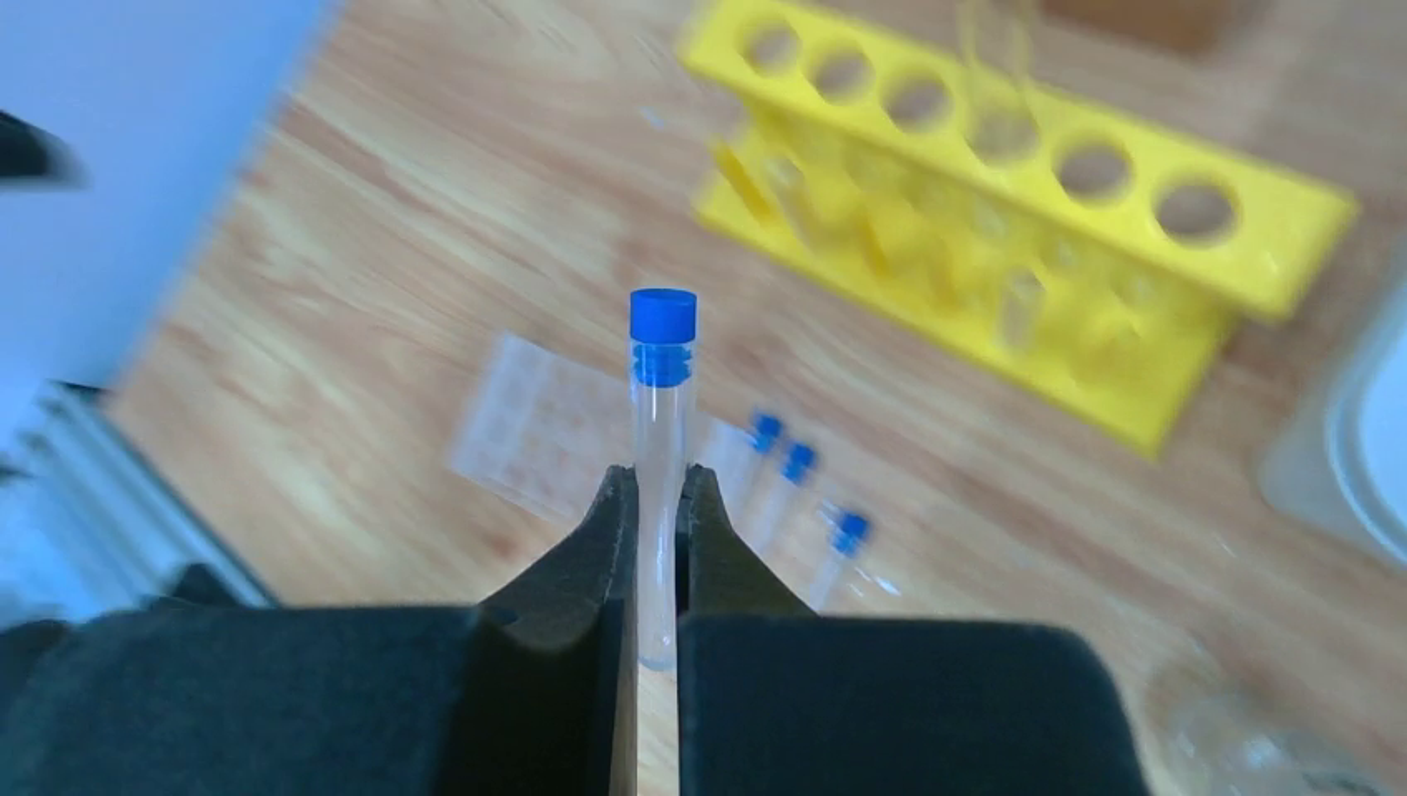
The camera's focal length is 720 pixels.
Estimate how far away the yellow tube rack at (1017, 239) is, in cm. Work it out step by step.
Real span: about 10.9 cm
Edge pixels: (944, 343), (1033, 87)
Span in the image = sqrt((1033 - 944)^2 + (343 - 87)^2) = 271 px
Distance = focal length * real span / span in the image = 720 * 10.9 / 271 = 29.0 cm
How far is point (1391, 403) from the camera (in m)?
0.15
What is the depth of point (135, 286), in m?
0.54
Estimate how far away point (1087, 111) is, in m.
0.23
